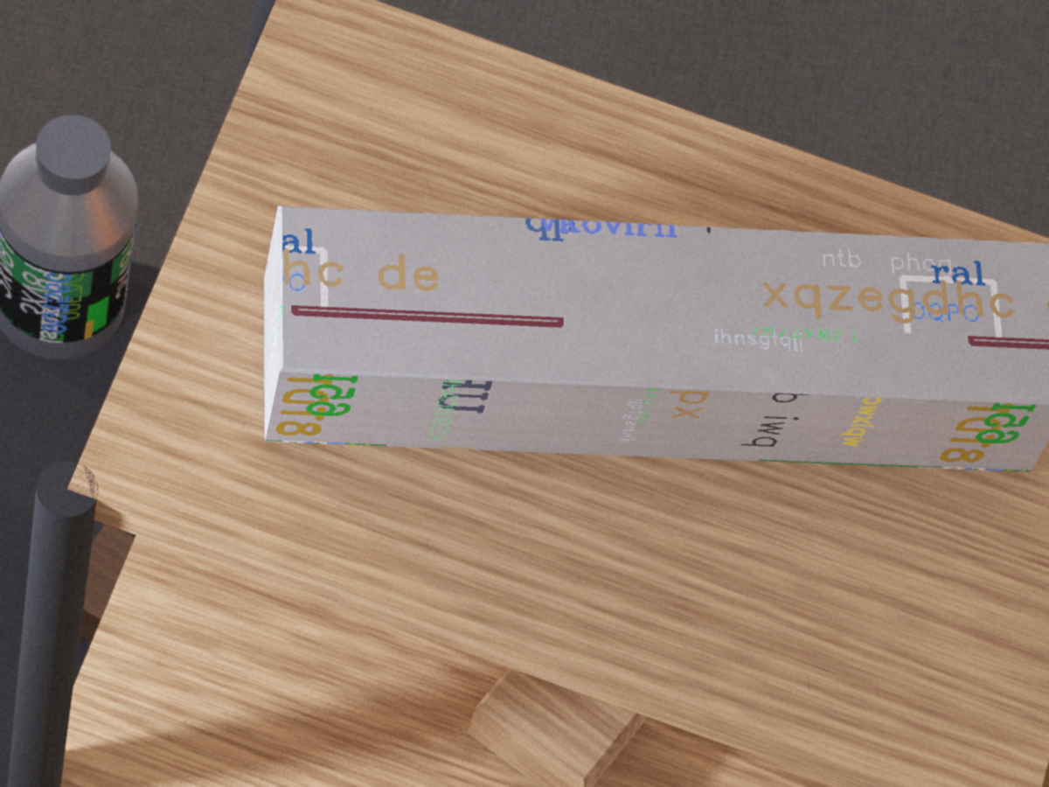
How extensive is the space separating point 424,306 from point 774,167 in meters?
0.130

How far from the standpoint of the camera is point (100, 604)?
1.582 meters

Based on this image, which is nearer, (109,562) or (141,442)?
(141,442)

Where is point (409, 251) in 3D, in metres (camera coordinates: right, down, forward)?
(-0.029, -0.036, 0.978)

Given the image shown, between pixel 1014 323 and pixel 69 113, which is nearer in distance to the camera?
pixel 1014 323

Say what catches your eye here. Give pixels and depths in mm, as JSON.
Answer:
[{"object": "block", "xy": [552, 730], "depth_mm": 1153}]

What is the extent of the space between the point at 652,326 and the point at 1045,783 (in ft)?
1.569

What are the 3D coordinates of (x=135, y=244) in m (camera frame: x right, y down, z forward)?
(-0.261, -0.100, 2.614)

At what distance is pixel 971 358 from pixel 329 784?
0.272 metres

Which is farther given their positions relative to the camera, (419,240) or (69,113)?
(69,113)

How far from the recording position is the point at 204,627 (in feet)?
3.859

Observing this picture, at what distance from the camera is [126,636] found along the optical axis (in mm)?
1171

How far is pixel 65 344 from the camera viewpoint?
1.650m

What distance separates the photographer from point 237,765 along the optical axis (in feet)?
3.795

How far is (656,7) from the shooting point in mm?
2769

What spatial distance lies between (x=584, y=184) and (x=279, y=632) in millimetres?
209

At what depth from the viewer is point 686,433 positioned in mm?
994

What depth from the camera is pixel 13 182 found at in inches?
62.40
